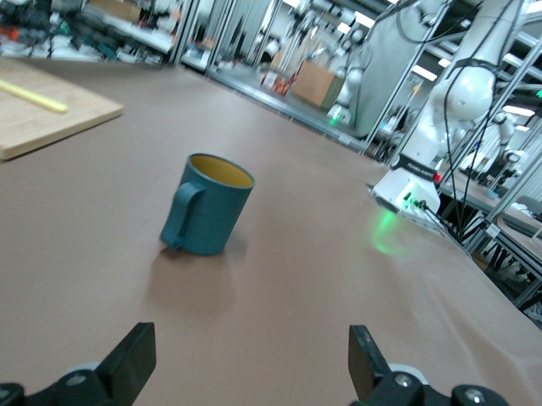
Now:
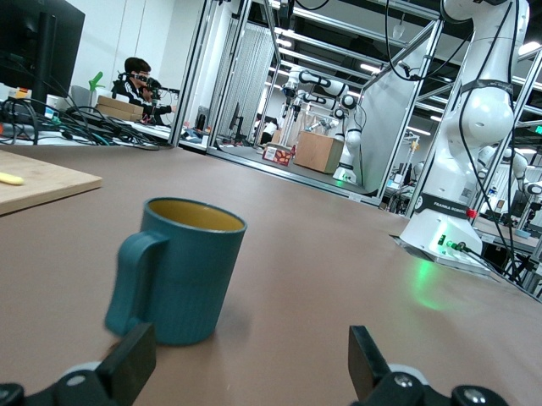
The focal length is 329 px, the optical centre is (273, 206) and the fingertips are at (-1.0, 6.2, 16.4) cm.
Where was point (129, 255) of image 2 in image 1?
[181, 198]
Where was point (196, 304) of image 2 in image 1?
[216, 231]
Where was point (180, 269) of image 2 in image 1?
[209, 209]
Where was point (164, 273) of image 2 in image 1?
[199, 210]
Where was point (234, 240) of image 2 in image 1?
[245, 194]
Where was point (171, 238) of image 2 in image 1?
[206, 188]
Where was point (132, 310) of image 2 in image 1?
[179, 231]
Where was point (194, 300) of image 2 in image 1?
[215, 229]
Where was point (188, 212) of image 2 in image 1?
[216, 168]
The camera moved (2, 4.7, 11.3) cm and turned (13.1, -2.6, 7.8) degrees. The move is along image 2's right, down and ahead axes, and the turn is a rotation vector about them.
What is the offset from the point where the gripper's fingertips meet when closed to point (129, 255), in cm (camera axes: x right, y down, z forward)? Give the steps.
Match in image 1: (181, 198)
Lens distortion: small
Corrected for the turn = (181, 198) rotated by (-13.1, 2.6, -7.8) degrees = (200, 285)
Shift in x = 200 - 129 = 71 px
Pixels from centre = 200 - 273 = -73 px
Depth = (focal length · move right - pixels from centre · move ahead) / shift = (329 · 2 - (-73) · 11.3) / 71 = (658 - (-824.9)) / 71 = 1482.9 / 71 = 20.9 cm
Right of the camera = (x - centre x) · depth / focal length = (129 - 273) · 20.9 / 329 = -9.1 cm
Down from the camera = (y - centre y) · depth / focal length = (255 - 206) · 20.9 / 329 = 3.1 cm
Offset = (right, down, depth) - fingertips = (-9.1, 3.1, 20.9) - (-1.0, 6.2, 16.4) = (-8.1, -3.1, 4.5) cm
Between the fingers? no
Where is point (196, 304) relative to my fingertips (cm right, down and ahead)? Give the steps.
Match in image 1: (216, 231)
Lens distortion: small
Corrected for the turn = (216, 231) rotated by (-13.1, 2.6, -7.8) degrees = (238, 316)
Shift in x = 238 - 196 = 42 px
Pixels from centre = 238 - 273 = -35 px
Depth = (focal length · move right - pixels from centre · move ahead) / shift = (329 · 2 - (-35) · 11.3) / 42 = (658 - (-395.5)) / 42 = 1053.5 / 42 = 25.1 cm
Right of the camera = (x - centre x) · depth / focal length = (196 - 273) · 25.1 / 329 = -5.9 cm
Down from the camera = (y - centre y) · depth / focal length = (304 - 206) · 25.1 / 329 = 7.5 cm
Offset = (right, down, depth) - fingertips = (-5.9, 7.5, 25.1) - (-1.0, 6.2, 16.4) = (-4.9, 1.3, 8.7) cm
Between the fingers? no
